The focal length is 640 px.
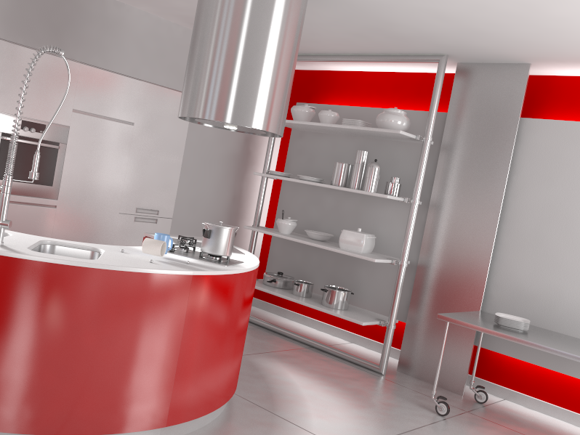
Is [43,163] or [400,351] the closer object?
[43,163]

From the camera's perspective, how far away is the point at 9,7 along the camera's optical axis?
4.57 metres

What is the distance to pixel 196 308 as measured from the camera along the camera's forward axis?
3167 millimetres

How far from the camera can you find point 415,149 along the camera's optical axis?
5.58 metres

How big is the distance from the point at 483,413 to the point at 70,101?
3929 mm

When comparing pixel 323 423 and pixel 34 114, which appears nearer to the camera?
pixel 323 423

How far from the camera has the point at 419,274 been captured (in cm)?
538

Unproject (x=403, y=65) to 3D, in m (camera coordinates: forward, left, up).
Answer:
(5.79, -1.01, 1.35)

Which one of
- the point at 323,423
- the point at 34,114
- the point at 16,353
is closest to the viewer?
the point at 16,353

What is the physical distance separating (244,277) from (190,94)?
1.09 metres

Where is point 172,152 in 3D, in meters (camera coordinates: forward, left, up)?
(5.90, 1.08, 0.60)

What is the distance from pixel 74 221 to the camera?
526 centimetres

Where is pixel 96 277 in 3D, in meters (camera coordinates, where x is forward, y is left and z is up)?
(2.81, 0.85, -0.26)

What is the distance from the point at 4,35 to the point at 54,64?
423 mm

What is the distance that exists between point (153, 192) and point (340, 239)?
5.75 feet

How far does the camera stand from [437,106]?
16.8 feet

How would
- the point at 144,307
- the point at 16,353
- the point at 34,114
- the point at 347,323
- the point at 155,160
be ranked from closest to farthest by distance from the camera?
1. the point at 16,353
2. the point at 144,307
3. the point at 34,114
4. the point at 155,160
5. the point at 347,323

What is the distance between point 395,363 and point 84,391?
3426mm

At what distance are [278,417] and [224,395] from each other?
1.40ft

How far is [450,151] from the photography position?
5288mm

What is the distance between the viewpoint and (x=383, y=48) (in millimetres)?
5263

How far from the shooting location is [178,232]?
241 inches

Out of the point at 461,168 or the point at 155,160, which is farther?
the point at 155,160
